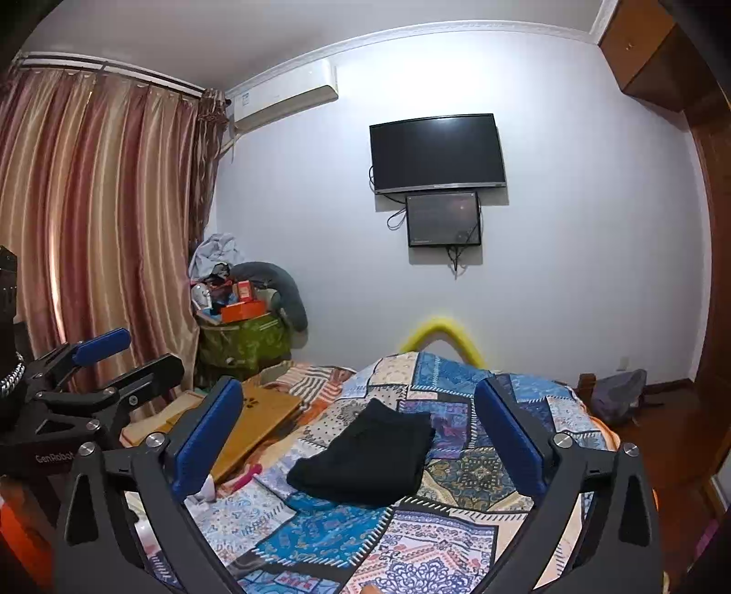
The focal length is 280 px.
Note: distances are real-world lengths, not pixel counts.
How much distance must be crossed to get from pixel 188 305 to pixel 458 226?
1679mm

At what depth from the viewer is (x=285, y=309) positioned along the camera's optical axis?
68.51 inches

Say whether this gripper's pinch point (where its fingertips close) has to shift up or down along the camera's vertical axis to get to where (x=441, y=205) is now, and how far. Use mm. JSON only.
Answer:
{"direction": "up", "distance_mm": 545}

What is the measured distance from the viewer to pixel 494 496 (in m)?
0.352

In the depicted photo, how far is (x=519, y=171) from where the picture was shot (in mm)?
1206

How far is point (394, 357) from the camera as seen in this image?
3.020ft

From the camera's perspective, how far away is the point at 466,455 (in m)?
0.467

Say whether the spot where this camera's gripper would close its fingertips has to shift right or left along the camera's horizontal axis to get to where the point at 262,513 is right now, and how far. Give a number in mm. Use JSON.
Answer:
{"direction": "left", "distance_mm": 185}

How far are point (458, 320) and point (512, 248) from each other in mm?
505

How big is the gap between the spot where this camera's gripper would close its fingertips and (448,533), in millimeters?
355

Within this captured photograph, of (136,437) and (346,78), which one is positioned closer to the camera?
(136,437)

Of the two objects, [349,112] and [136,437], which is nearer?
[136,437]

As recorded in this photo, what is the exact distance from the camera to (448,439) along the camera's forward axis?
1.941 ft

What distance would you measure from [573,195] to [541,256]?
414 mm

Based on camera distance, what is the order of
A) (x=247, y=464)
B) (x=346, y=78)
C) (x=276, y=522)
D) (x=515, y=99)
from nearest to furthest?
1. (x=276, y=522)
2. (x=247, y=464)
3. (x=515, y=99)
4. (x=346, y=78)

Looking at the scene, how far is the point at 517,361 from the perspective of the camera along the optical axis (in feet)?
4.654

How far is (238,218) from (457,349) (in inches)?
68.96

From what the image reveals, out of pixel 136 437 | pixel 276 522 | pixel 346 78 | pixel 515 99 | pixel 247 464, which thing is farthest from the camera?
pixel 346 78

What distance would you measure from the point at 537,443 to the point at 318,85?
1923 millimetres

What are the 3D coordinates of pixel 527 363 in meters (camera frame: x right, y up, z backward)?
(0.974, -0.348, -1.401)

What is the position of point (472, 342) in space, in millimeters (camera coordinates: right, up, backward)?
(640, -215, -1498)

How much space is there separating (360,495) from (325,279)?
56.20 inches

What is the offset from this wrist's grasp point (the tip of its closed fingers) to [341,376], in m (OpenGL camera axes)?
(-0.071, -0.254, -0.972)

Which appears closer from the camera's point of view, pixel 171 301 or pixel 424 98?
pixel 424 98

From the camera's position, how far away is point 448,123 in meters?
1.223

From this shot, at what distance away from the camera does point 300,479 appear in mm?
480

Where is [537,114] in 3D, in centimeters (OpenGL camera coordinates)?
(99.9, 106.5, -107.2)
